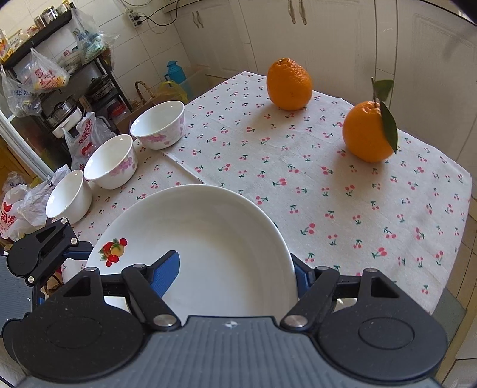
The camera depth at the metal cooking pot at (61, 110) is 99.9 cm.
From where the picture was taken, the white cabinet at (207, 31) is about 119.7 cm away.
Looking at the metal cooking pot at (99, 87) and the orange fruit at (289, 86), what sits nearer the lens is the orange fruit.
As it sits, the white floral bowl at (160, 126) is 5.3 cm tall.
